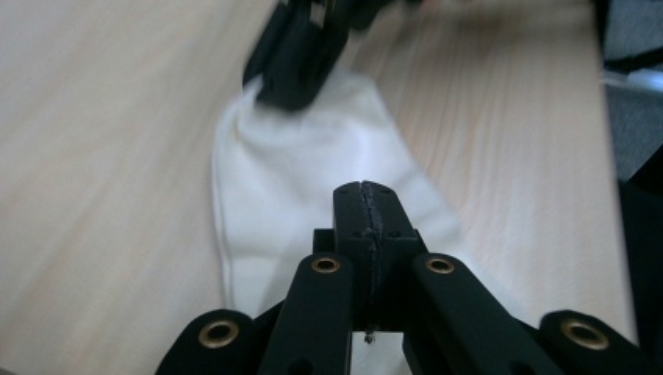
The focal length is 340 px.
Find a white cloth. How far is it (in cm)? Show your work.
Position in the image: (288, 157)
Edge pixels: (215, 208), (414, 164)
Size in pixels = sqrt((414 - 215)^2 + (208 - 164)^2) = 204 px
Physical size ≈ 9.3 cm
Depth = focal length * physical size / size in pixels = 340 * 9.3 / 204 = 15.5 cm
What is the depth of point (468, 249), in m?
0.141
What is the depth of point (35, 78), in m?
0.184
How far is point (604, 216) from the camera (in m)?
0.149
